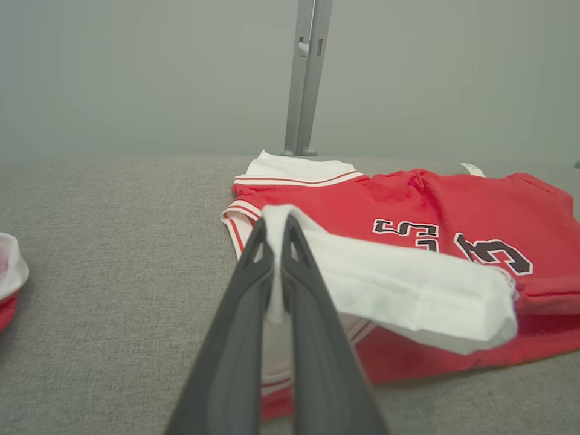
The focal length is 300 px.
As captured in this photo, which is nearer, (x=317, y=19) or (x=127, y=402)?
(x=127, y=402)

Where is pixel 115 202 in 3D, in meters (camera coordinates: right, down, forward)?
(-0.181, -0.016, 0.292)

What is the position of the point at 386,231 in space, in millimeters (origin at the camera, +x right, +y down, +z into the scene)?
(94, 13, 295)

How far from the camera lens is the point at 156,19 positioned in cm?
54.3

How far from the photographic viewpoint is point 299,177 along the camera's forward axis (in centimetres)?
36.3

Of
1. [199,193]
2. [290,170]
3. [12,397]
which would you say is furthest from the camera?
[290,170]

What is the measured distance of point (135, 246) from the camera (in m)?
0.244

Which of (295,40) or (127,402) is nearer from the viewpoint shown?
(127,402)

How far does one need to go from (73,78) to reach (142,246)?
0.563 meters

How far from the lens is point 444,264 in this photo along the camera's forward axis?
0.126m

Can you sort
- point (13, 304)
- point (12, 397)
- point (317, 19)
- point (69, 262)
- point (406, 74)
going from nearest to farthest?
point (12, 397) < point (13, 304) < point (69, 262) < point (317, 19) < point (406, 74)

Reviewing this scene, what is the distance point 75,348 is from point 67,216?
15.0 cm

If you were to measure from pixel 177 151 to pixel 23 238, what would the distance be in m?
0.507

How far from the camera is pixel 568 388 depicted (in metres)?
0.198

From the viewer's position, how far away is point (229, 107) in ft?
2.210

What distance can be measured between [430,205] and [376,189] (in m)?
0.060

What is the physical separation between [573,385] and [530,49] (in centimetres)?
87.0

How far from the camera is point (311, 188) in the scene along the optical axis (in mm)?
338

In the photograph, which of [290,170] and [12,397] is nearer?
[12,397]

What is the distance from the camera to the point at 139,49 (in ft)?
1.858

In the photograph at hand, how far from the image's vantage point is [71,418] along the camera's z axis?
0.146 m

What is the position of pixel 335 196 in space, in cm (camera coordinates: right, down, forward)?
(5.0, -2.4, 33.4)

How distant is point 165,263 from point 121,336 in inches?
2.57
